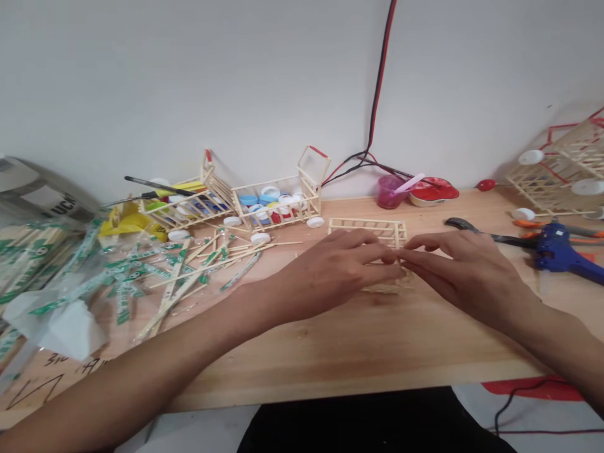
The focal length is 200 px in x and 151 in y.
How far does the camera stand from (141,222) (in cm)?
37.6

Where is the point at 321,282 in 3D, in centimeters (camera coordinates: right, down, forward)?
(1.6, 6.0, 16.0)

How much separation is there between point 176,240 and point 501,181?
2.195ft

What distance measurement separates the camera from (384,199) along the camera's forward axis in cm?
39.4

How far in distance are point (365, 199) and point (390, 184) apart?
64 millimetres

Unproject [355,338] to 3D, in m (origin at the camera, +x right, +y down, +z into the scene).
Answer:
(0.065, 0.180, 0.238)

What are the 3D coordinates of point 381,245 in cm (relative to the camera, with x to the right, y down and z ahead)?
(7.6, 2.4, 18.3)

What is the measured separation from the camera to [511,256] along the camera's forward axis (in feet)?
0.960

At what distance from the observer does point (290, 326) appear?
25.9 cm

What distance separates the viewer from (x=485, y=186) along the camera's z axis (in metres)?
0.401

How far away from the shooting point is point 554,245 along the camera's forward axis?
26.2 cm

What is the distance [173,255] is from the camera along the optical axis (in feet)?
1.169

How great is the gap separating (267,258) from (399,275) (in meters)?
0.220

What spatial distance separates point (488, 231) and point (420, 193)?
0.502 ft

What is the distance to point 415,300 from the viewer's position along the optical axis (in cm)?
25.8

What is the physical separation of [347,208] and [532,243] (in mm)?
315

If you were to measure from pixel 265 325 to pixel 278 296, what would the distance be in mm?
32

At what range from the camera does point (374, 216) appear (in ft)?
1.299
